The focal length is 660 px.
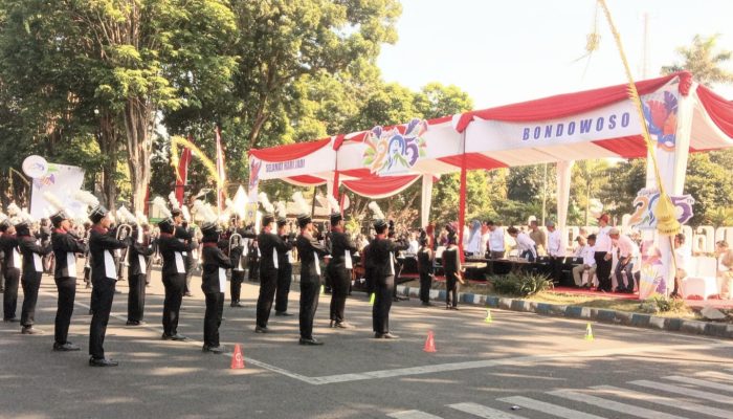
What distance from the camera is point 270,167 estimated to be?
1007 inches

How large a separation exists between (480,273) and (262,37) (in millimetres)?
17049

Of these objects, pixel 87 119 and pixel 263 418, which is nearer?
pixel 263 418

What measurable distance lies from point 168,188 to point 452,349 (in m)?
28.2

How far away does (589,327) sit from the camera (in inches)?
399

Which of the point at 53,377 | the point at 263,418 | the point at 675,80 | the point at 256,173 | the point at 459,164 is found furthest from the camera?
the point at 256,173

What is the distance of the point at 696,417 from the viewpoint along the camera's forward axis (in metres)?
5.58

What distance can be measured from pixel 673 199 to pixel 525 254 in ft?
19.4

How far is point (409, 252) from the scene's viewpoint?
19.4m

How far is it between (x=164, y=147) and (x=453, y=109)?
615 inches

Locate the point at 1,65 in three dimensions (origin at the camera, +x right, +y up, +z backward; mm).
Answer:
(-15995, 6311, -28984)

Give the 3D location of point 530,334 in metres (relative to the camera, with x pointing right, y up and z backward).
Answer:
(2.57, -1.96, -10.37)

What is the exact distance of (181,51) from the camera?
27.0 m

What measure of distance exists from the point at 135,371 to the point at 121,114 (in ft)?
80.9

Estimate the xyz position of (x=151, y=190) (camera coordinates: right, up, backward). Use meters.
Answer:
(-11.48, 1.03, -35.28)

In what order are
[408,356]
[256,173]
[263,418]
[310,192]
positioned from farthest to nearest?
[310,192], [256,173], [408,356], [263,418]

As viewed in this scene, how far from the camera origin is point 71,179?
30094 mm

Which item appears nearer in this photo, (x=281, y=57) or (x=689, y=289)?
(x=689, y=289)

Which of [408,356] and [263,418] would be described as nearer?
[263,418]

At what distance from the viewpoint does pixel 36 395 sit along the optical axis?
230 inches

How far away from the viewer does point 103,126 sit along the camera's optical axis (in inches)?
1234

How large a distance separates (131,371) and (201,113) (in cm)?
2581

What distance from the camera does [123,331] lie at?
31.6 ft
